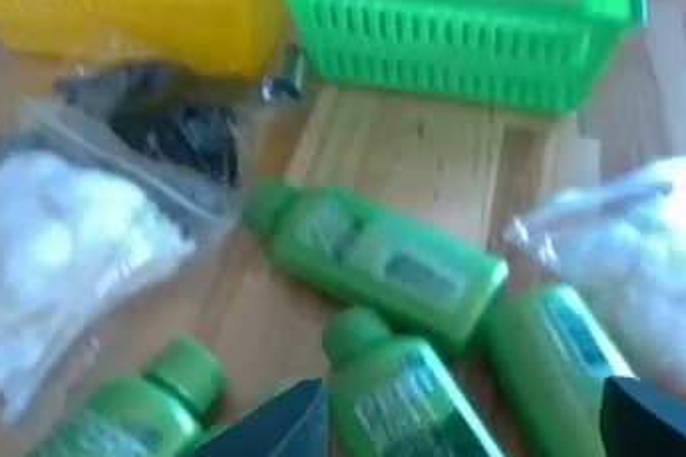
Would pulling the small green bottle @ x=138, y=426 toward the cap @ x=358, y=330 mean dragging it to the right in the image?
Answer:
yes
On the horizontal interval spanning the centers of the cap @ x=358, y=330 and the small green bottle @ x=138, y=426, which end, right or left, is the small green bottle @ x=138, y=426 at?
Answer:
left
